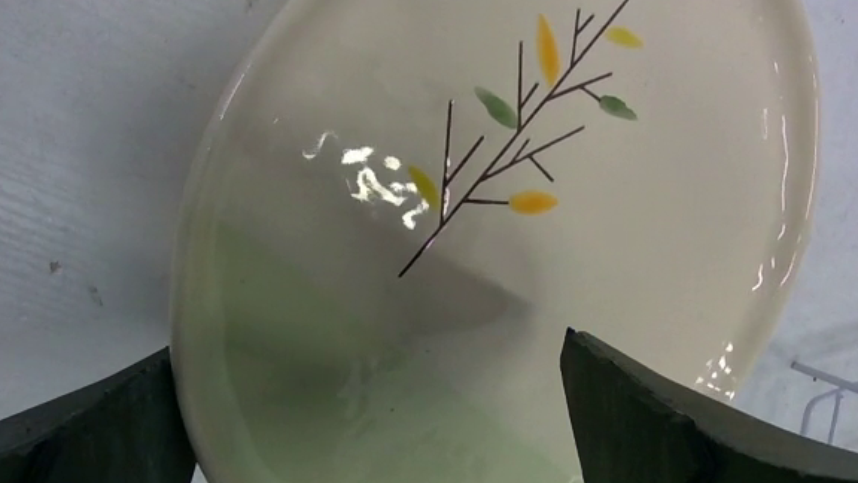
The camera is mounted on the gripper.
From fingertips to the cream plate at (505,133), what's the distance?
7.3 centimetres.

